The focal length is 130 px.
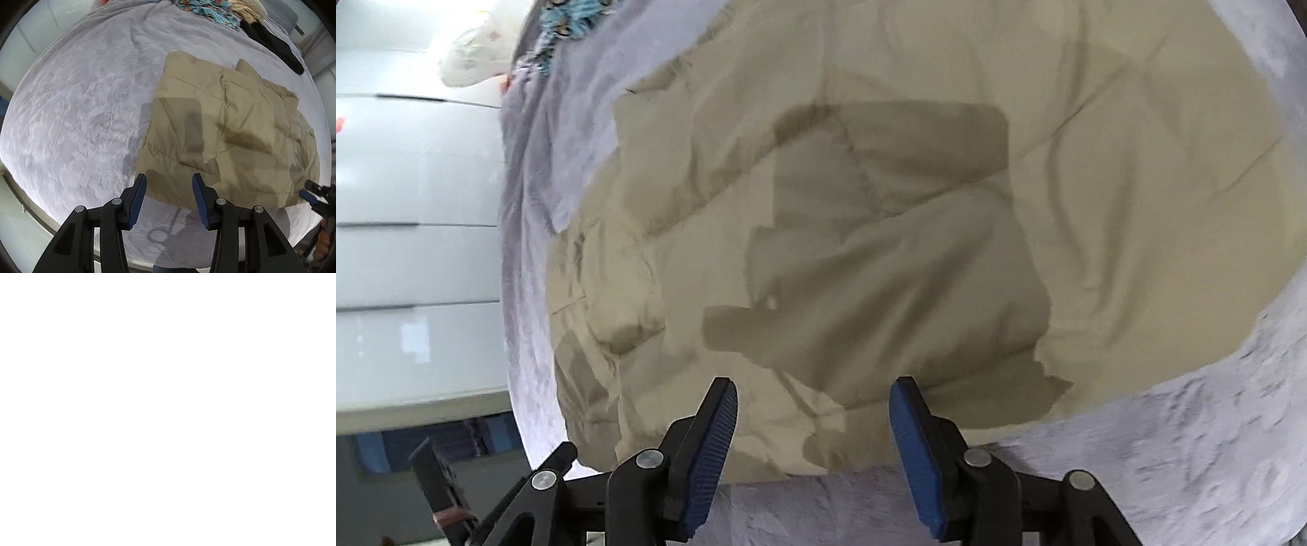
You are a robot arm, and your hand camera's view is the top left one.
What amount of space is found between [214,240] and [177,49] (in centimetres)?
44.6

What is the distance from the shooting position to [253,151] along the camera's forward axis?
171mm

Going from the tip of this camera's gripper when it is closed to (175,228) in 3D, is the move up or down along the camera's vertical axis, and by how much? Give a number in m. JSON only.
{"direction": "down", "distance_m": 0.097}

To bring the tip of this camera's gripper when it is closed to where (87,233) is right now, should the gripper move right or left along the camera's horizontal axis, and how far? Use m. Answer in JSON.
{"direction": "left", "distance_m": 0.047}

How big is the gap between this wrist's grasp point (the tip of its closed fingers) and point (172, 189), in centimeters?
2.7

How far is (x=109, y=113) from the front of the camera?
8.46 inches

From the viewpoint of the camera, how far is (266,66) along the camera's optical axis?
33.6 centimetres

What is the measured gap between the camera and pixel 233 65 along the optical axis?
0.301m

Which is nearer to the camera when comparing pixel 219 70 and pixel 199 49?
pixel 219 70

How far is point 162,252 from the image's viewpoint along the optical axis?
0.502ft

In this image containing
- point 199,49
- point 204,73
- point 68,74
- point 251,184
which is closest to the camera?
point 251,184

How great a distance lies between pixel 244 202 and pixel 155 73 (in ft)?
0.966

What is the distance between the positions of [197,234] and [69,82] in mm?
428

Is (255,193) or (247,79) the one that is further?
(247,79)

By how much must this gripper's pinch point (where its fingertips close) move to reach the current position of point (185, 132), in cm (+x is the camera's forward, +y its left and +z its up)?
(2.8, -2.2, 4.6)

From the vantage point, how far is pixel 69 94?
0.218 m

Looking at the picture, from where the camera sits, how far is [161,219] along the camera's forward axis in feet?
0.556

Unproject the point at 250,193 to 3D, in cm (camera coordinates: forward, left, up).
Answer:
(15.3, -12.4, -7.6)

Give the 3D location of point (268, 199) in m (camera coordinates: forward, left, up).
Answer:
(0.152, -0.170, -0.096)

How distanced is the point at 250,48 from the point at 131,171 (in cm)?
62.4

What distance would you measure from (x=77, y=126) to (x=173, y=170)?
0.631 feet

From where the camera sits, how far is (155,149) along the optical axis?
0.154 metres

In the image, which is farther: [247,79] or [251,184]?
[247,79]

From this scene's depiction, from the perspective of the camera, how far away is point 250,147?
17.2 centimetres

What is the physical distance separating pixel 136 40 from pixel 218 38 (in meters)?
0.284

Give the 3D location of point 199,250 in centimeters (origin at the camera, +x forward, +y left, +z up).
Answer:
(16.2, -5.6, -18.8)

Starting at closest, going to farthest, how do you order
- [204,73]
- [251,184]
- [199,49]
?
[251,184] → [204,73] → [199,49]
